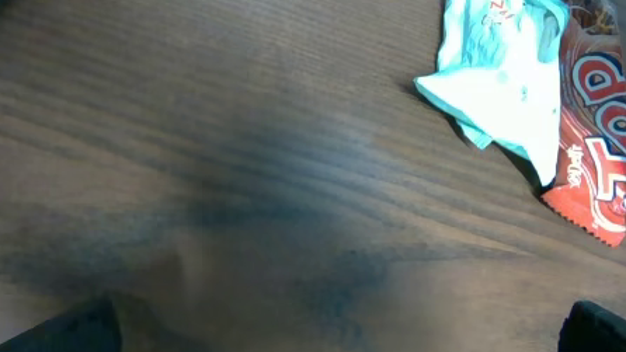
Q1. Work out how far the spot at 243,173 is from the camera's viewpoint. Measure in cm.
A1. 19.1

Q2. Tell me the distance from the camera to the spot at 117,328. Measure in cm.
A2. 10.1

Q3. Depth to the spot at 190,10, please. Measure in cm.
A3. 21.2

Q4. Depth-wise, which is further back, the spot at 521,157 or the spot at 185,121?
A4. spot at 521,157

